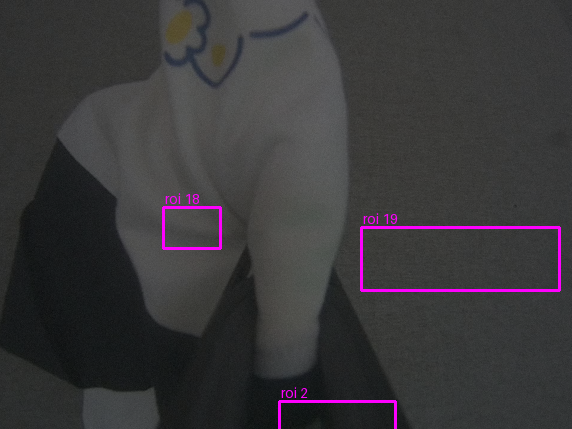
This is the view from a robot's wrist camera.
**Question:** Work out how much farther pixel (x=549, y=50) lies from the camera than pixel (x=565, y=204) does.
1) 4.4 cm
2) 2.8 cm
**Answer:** 1

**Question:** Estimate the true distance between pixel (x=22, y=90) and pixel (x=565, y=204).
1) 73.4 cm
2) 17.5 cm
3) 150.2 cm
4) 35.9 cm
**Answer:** 4

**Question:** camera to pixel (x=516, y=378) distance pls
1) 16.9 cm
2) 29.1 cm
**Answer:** 1

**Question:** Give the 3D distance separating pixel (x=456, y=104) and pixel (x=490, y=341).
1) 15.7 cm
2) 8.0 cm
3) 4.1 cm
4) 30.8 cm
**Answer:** 1

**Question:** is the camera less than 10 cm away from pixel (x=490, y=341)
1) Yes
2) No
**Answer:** 2

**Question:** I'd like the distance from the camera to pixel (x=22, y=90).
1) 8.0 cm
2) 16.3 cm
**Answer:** 2

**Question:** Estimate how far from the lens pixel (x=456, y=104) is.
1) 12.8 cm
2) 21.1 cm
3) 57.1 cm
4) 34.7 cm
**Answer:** 2

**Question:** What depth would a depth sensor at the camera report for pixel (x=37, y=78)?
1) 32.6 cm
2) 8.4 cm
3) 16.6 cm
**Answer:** 3

